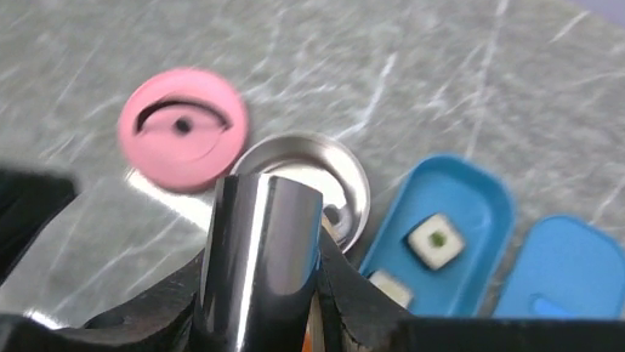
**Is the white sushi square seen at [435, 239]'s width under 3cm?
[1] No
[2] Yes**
[1] No

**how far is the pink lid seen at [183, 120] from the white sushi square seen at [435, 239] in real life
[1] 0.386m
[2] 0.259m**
[2] 0.259m

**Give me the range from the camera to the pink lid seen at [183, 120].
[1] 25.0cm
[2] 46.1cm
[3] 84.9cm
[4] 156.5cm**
[2] 46.1cm

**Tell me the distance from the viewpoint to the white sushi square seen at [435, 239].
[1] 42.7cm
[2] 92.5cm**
[1] 42.7cm

